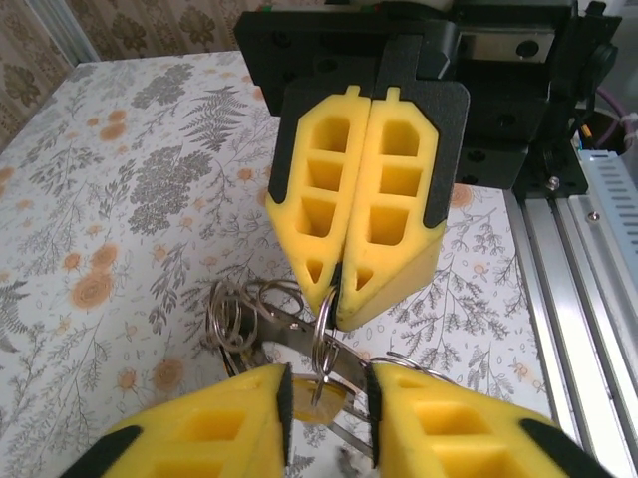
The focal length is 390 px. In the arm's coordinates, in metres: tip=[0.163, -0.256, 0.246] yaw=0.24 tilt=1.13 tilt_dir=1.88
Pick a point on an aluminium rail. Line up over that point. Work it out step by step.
Aluminium rail: pixel (588, 259)
Spot straight below the gripper: below the image
Gap right in the image ≈ 0.211 m
Gap up in the image ≈ 0.177 m
Image right, in the arm's axes = (cos(yaw), sin(yaw)) = (cos(0.24), sin(0.24)) = (0.971, 0.238)
Image up, in the arm's axes = (-sin(yaw), cos(yaw)) = (-0.238, 0.971)
Move = gap right * image right + gap up * image up = 0.211 * (0.971, 0.238) + 0.177 * (-0.238, 0.971) = (0.163, 0.222) m
Goal = tip + move = (0.163, -0.256) + (0.163, 0.222) = (0.326, -0.034) m
Length of the move = sqrt(0.163^2 + 0.222^2) = 0.275 m
Lined up already (within 0.02 m)? 0.275 >= 0.02, so no
